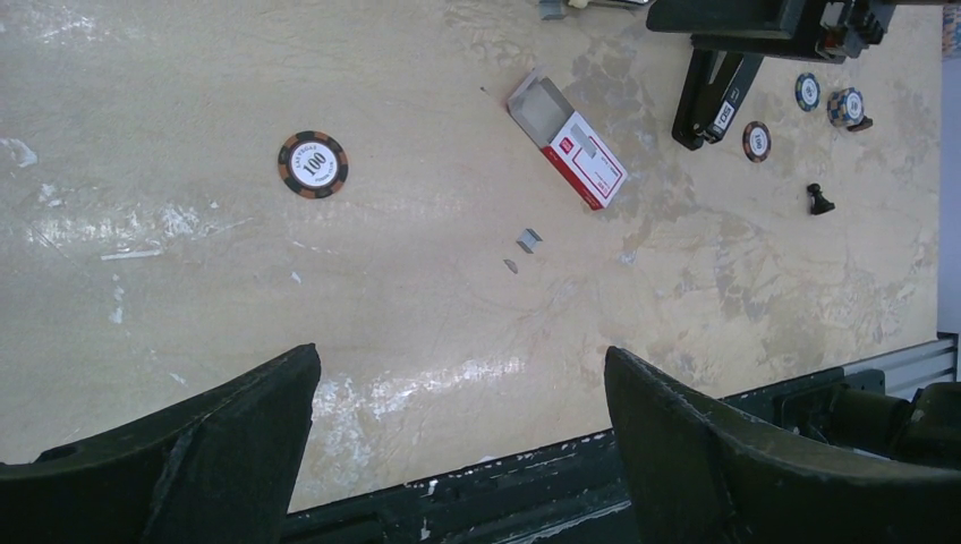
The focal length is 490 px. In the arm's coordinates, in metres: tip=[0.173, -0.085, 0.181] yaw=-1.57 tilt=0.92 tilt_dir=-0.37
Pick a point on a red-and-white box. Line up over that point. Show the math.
Red-and-white box: at (575, 150)
Going straight down, the gripper lands at: (350, 312)
Error right in the image ≈ 0.157 m
Error up in the image ≈ 0.116 m
Image right, in the arm's axes = (cos(yaw), sin(yaw)) = (cos(-1.57), sin(-1.57)) = (0.001, -1.000)
Image up, in the arm's axes = (-sin(yaw), cos(yaw)) = (1.000, 0.001)
Move = error right * image right + error up * image up = 0.157 * (0.001, -1.000) + 0.116 * (1.000, 0.001) = (0.116, -0.157) m
Goal = tip + move = (0.173, -0.085) + (0.116, -0.157) = (0.289, -0.242) m
Distance to move = sqrt(0.116^2 + (-0.157)^2) = 0.195 m
Already lined up (within 0.02 m)? 0.195 >= 0.02, so no
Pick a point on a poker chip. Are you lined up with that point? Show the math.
Poker chip: at (312, 158)
Going straight down, the gripper lands at: (350, 312)
Error right in the image ≈ -0.025 m
Error up in the image ≈ 0.092 m
Image right, in the arm's axes = (cos(yaw), sin(yaw)) = (cos(-1.57), sin(-1.57)) = (0.001, -1.000)
Image up, in the arm's axes = (-sin(yaw), cos(yaw)) = (1.000, 0.001)
Move = error right * image right + error up * image up = -0.025 * (0.001, -1.000) + 0.092 * (1.000, 0.001) = (0.092, 0.025) m
Goal = tip + move = (0.173, -0.085) + (0.092, 0.025) = (0.265, -0.060) m
Distance to move = sqrt(0.092^2 + 0.025^2) = 0.095 m
Lined up (within 0.02 m)? 0.095 >= 0.02, so no
